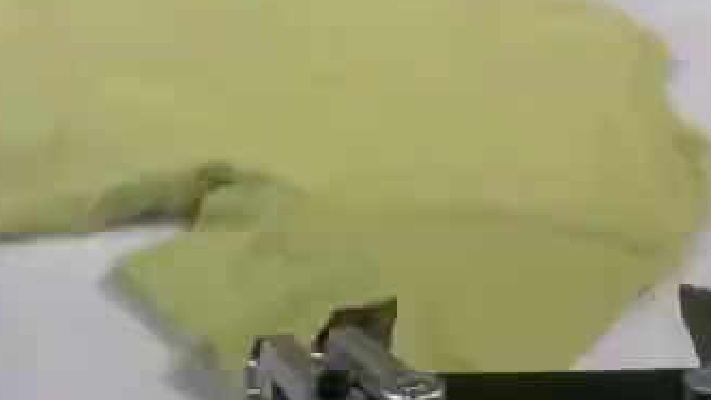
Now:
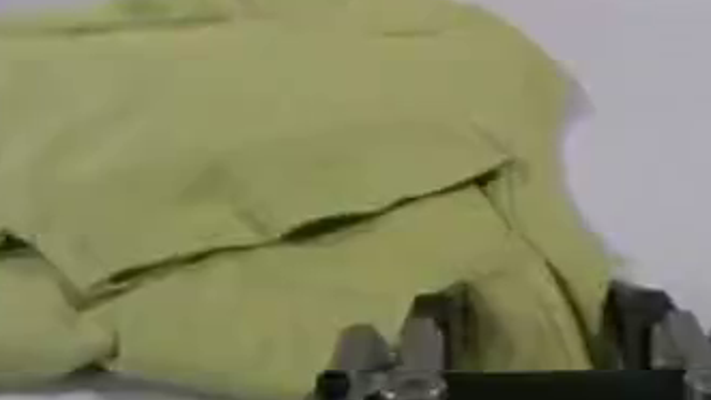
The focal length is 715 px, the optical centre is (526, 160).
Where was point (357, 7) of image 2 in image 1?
out of view
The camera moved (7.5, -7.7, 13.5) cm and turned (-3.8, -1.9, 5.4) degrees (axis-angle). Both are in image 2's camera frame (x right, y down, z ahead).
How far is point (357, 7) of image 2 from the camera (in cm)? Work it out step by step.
In image 1: out of view, so can't triangulate
Estimated depth ≈ 44.2 cm
